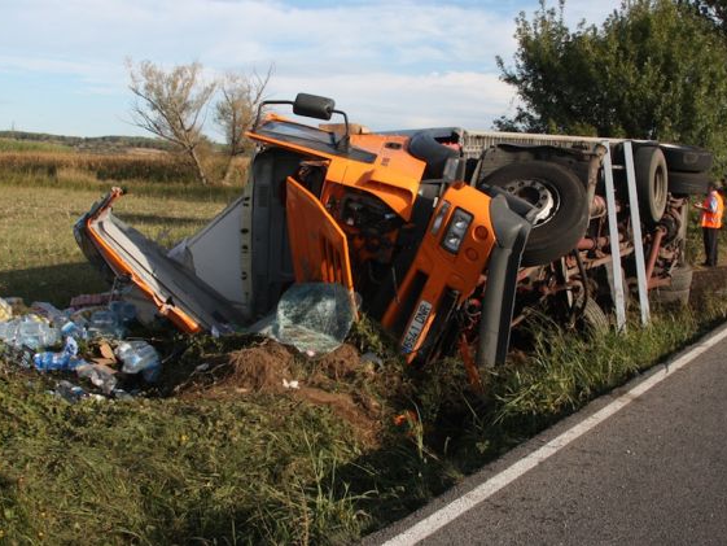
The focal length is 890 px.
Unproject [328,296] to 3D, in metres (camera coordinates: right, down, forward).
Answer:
(-0.25, 0.16, 6.27)

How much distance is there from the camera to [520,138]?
29.2ft

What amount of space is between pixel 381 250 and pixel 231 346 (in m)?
1.29

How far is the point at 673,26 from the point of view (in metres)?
17.7

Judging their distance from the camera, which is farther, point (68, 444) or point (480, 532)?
point (68, 444)

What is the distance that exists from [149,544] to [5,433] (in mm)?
1102

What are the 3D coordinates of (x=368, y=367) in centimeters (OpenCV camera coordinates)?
(3, 64, 599)

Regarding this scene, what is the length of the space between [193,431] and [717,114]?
15571 mm

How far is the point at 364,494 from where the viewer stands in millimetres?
4298

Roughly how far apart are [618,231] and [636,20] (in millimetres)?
10663

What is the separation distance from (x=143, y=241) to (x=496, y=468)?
4365mm

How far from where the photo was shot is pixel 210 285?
306 inches

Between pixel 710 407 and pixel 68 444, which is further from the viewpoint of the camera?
pixel 710 407

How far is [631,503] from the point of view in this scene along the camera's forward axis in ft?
13.7

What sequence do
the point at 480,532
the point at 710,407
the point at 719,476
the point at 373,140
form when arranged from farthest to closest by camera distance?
the point at 373,140, the point at 710,407, the point at 719,476, the point at 480,532

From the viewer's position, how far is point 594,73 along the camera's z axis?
56.9ft

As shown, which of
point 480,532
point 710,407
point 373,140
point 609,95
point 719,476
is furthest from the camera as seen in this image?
point 609,95

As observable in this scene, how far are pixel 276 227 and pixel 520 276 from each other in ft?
6.58

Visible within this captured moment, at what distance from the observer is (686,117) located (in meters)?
17.2

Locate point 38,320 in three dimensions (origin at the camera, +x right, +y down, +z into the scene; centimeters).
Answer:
(-271, 40, 738)

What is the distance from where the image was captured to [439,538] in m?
3.78

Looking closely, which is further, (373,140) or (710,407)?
(373,140)

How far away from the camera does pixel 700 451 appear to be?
4.91 meters
